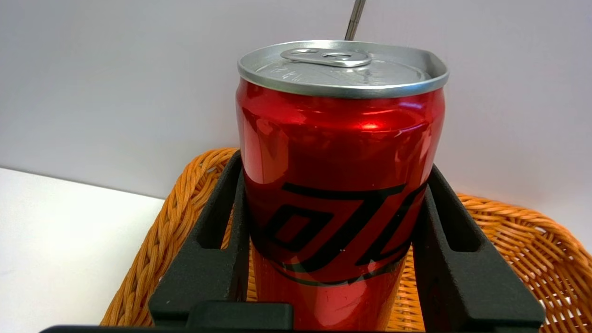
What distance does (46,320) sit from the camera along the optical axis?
20.9 centimetres

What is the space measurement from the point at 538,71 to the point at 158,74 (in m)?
0.229

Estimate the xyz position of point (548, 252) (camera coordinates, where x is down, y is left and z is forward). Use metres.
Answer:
(0.065, -0.190, 0.225)

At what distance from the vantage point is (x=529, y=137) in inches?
8.05

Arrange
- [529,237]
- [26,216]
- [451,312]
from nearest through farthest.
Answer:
[451,312]
[529,237]
[26,216]

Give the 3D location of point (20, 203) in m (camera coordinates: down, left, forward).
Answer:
(0.032, 0.241, 0.268)

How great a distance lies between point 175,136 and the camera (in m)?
0.235

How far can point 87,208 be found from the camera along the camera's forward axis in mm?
275

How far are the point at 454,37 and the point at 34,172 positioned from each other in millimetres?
363

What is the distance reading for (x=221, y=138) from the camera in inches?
9.13

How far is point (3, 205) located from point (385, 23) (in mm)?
335

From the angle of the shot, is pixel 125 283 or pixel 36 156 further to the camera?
pixel 36 156

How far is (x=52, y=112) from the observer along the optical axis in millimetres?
232

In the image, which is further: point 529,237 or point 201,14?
point 529,237

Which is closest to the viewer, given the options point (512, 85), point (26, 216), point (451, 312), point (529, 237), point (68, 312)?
point (451, 312)

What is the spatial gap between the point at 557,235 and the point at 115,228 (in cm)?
35.6

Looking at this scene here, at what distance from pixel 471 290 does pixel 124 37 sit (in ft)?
0.695

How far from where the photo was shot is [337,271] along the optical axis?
0.306 ft

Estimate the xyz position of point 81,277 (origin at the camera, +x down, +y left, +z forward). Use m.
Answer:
(0.085, 0.163, 0.233)

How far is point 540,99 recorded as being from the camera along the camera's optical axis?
7.22 inches

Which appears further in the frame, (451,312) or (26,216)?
(26,216)

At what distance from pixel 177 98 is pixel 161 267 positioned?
4.34 inches

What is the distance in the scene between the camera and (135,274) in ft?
0.519
